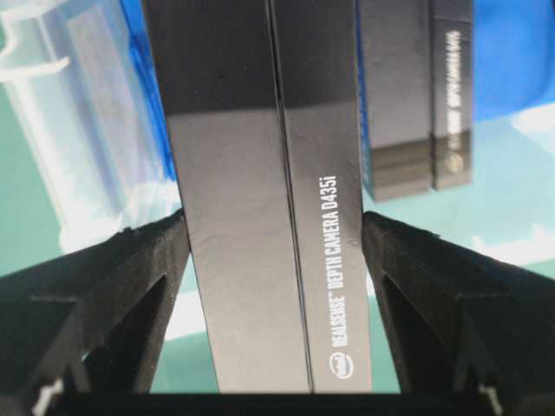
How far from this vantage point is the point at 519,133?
0.373 metres

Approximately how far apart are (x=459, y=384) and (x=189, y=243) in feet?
0.292

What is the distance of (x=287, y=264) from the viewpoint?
0.163 metres

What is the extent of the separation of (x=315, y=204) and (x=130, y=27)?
198 millimetres

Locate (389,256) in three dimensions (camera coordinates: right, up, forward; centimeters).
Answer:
(2.9, -1.3, 13.3)

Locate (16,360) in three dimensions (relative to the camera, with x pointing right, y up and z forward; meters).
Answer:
(-0.041, -0.026, 0.091)

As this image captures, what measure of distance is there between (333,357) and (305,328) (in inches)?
0.55

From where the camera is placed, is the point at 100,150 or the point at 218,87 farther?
the point at 100,150

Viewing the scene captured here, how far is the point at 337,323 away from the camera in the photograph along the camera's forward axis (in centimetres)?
17.1

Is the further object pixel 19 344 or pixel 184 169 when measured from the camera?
pixel 184 169

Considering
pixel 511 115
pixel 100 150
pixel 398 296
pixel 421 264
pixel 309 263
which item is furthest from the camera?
pixel 511 115

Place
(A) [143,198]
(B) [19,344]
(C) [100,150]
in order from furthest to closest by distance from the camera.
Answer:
1. (A) [143,198]
2. (C) [100,150]
3. (B) [19,344]

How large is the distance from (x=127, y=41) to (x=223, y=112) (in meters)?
0.181

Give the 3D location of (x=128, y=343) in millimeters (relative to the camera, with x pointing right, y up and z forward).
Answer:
(-33, -33, 132)

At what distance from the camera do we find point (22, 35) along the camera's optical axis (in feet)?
0.631

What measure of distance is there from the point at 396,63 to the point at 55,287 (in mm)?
207

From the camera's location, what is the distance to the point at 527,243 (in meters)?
0.267

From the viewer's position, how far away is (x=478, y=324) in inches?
3.45

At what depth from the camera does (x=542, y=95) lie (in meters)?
0.378

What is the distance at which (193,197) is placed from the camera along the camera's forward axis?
154 mm

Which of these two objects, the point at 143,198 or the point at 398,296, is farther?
the point at 143,198

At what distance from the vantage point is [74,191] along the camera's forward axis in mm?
222

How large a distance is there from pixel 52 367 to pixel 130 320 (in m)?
0.046
